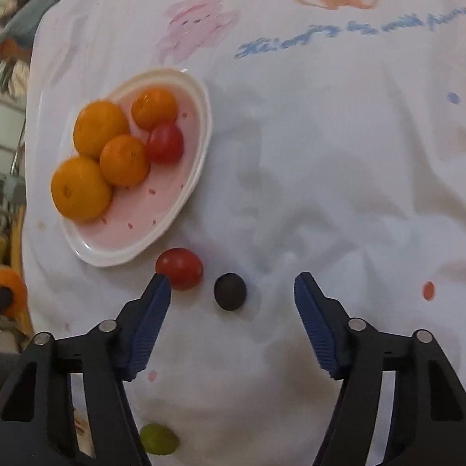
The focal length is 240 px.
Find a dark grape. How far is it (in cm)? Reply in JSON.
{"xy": [229, 291], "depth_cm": 14.6}
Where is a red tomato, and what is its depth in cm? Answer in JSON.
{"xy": [179, 269], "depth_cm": 15.4}
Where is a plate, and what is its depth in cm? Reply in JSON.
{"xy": [179, 205], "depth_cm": 15.5}
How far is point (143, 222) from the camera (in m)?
0.20
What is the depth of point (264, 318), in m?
0.14
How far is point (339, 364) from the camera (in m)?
0.06
